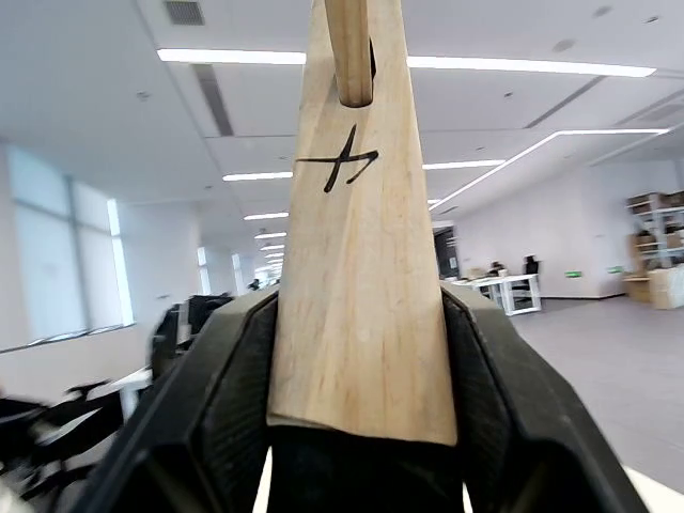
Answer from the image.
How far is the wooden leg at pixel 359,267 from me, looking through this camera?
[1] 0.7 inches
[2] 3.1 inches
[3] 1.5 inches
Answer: 2
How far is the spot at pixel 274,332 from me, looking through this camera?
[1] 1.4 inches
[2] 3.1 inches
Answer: 2
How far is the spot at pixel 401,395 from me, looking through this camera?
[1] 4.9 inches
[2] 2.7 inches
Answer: 2
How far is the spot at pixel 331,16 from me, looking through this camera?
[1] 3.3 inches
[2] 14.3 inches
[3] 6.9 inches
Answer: 1
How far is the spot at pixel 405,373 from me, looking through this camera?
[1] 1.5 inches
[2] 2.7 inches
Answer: 2
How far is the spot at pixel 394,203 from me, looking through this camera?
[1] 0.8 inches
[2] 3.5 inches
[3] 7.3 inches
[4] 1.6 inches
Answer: 2
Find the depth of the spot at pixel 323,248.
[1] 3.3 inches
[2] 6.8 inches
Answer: 1
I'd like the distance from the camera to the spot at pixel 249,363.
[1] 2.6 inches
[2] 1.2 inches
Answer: 1
